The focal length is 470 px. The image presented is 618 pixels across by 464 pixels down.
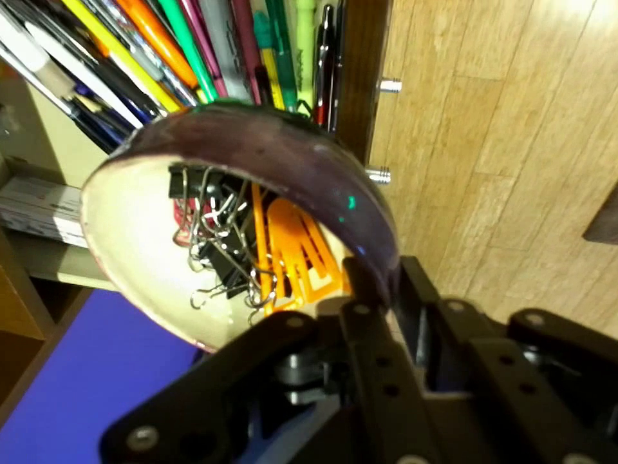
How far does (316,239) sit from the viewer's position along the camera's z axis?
0.170 m

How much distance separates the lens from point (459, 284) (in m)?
1.876

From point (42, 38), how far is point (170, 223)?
0.227 meters

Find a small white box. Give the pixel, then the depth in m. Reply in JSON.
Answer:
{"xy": [40, 209], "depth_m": 0.407}

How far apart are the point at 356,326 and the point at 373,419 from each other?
0.042 m

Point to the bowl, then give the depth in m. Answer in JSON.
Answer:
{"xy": [267, 138], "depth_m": 0.138}

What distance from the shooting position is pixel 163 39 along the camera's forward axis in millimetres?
307

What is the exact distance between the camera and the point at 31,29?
313 mm

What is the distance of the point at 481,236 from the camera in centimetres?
166.8

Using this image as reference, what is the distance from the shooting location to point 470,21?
1176 millimetres

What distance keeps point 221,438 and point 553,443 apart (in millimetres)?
55

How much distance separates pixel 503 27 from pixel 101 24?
3.684 feet

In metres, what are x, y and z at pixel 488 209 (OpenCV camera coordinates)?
(0.593, -0.075, 1.577)

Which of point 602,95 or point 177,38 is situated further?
point 602,95

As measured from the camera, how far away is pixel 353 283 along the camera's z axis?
147mm

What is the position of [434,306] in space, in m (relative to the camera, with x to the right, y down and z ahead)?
(0.034, 0.021, 0.131)

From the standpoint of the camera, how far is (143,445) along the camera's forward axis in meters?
0.081

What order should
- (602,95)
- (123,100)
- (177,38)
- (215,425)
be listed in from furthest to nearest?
(602,95), (123,100), (177,38), (215,425)

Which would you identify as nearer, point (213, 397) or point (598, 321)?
point (213, 397)
